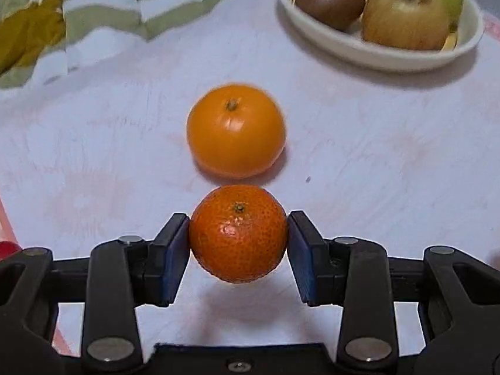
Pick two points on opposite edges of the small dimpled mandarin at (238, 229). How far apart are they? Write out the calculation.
Actual size ≈ 3.4 cm
Opposite edges: (238, 184), (238, 283)
Size in the image = 283 - 184 = 99 px
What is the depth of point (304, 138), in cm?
29.3
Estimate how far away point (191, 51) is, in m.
0.35
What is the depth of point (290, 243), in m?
0.14
